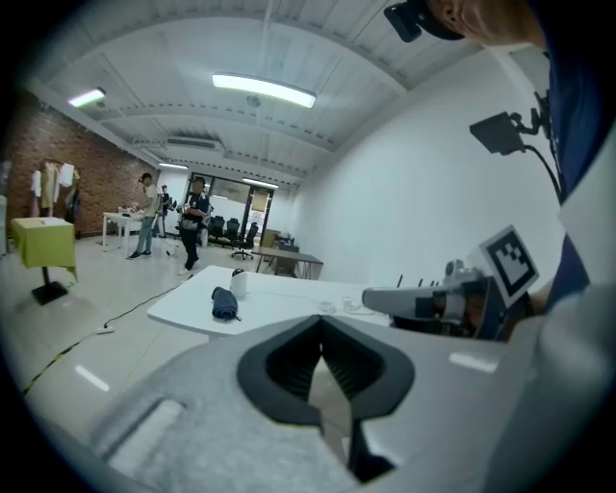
<question>From where this photo was taken, how far away is the surface at (309, 146)? No need to be exact.</question>
<answer>9 ft</answer>
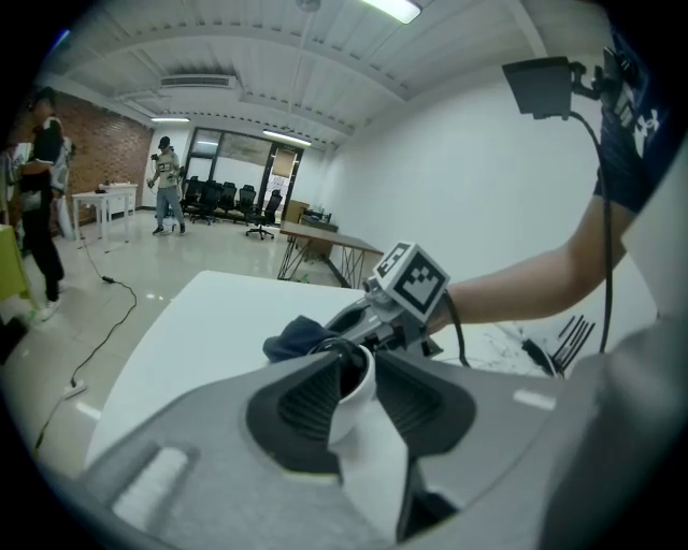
<question>From where this photo was taken, how far away is the surface at (221, 219)? No need to be exact.</question>
<answer>12 ft</answer>
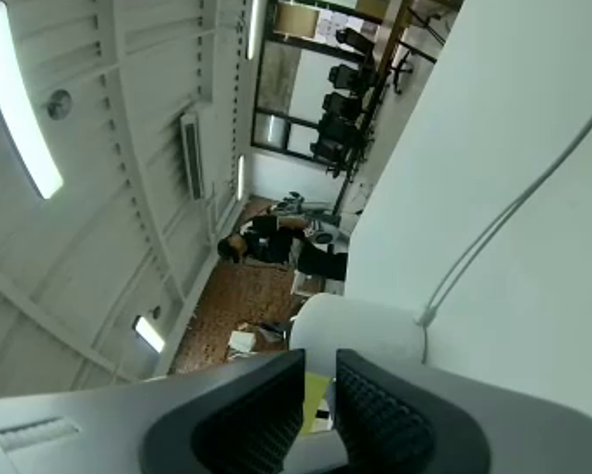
<question>From where this photo was taken, how far away is the surface at (98, 161)? No need to be exact.</question>
<answer>7 ft</answer>
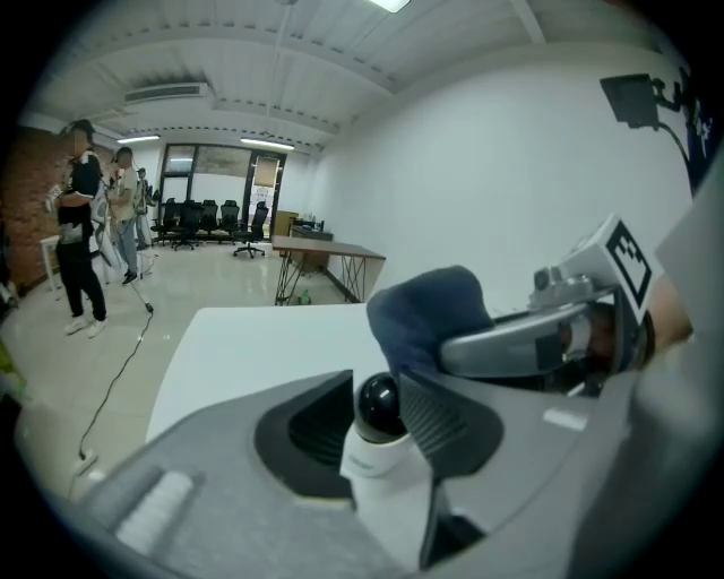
<question>From where this photo was taken, how far away is the surface at (231, 283)? No need to be exact.</question>
<answer>6 ft</answer>
